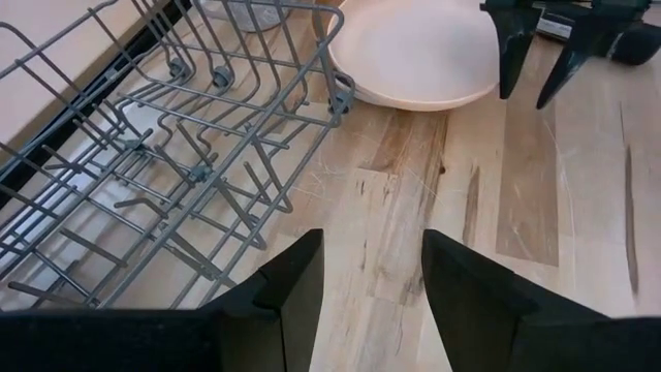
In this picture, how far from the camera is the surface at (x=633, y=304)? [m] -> Roughly 0.225 m from the viewpoint.
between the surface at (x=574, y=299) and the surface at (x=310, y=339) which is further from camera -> The surface at (x=574, y=299) is further away.
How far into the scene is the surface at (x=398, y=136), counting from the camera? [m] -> Roughly 0.334 m.
